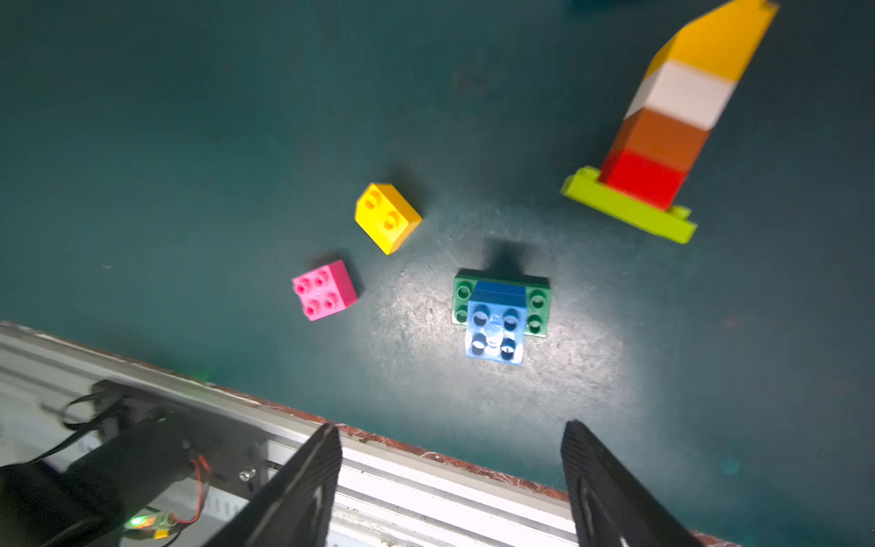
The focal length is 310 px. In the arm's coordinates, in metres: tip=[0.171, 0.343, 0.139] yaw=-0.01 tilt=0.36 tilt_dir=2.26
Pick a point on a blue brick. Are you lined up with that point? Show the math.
Blue brick: pixel (496, 310)
Going straight down, the gripper lands at: (478, 337)
Offset right in the image ≈ 0.010 m
Offset up in the image ≈ 0.015 m
Image right, in the arm's axes = (cos(yaw), sin(yaw)) = (cos(-0.01), sin(-0.01)) = (1.000, -0.010)
Image up, in the arm's axes = (-sin(yaw), cos(yaw)) = (0.010, 1.000)
Move = offset right × image right + offset up × image up = 0.010 × (1.000, -0.010) + 0.015 × (0.010, 1.000) = (0.010, 0.015) m
New position = tip + move = (0.171, 0.343) + (0.010, 0.015) = (0.181, 0.358) m
Length of the move = √(0.010² + 0.015²) = 0.018 m
Lined up (within 0.02 m)? 0.018 < 0.02, so yes
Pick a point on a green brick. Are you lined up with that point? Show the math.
Green brick: pixel (539, 293)
Going straight down, the gripper lands at: (478, 337)
Offset right in the image ≈ 0.034 m
Offset up in the image ≈ 0.017 m
Image right, in the arm's axes = (cos(yaw), sin(yaw)) = (cos(-0.01), sin(-0.01)) = (1.000, -0.010)
Image up, in the arm's axes = (-sin(yaw), cos(yaw)) = (0.010, 1.000)
Move = offset right × image right + offset up × image up = 0.034 × (1.000, -0.010) + 0.017 × (0.010, 1.000) = (0.034, 0.017) m
New position = tip + move = (0.171, 0.343) + (0.034, 0.017) = (0.205, 0.360) m
Length of the move = √(0.034² + 0.017²) = 0.038 m
Lined up (within 0.02 m)? 0.038 ≥ 0.02, so no
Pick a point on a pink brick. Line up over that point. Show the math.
Pink brick: pixel (323, 287)
Going straight down, the gripper lands at: (478, 337)
Offset right in the image ≈ -0.116 m
Offset up in the image ≈ 0.013 m
Image right, in the arm's axes = (cos(yaw), sin(yaw)) = (cos(-0.01), sin(-0.01)) = (1.000, -0.010)
Image up, in the arm's axes = (-sin(yaw), cos(yaw)) = (0.010, 1.000)
Move = offset right × image right + offset up × image up = -0.116 × (1.000, -0.010) + 0.013 × (0.010, 1.000) = (-0.116, 0.014) m
New position = tip + move = (0.171, 0.343) + (-0.116, 0.014) = (0.055, 0.357) m
Length of the move = √((-0.116)² + 0.014²) = 0.117 m
Lined up to begin with (within 0.02 m)? 0.117 ≥ 0.02, so no
